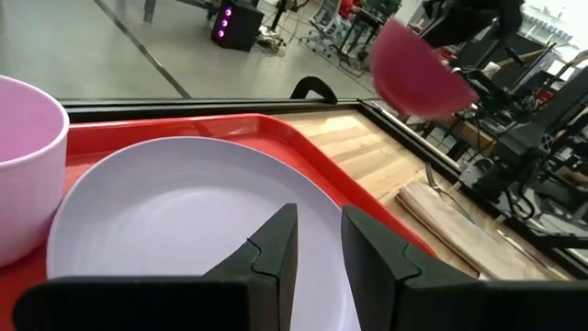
### tcp to the tray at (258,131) along the approach axis, how far
The approach-axis offset between the TCP and the tray is 360 millimeters.

### I want to know the distance between the gripper fingertips and the pale pink cup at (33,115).
Measured at the fingertips, my distance to the pale pink cup is 195 millimeters.

### The gripper needs to line up with the tray; what side-to-side move does that take?
To line the gripper up with the tray, it needs to move 70 millimeters left.

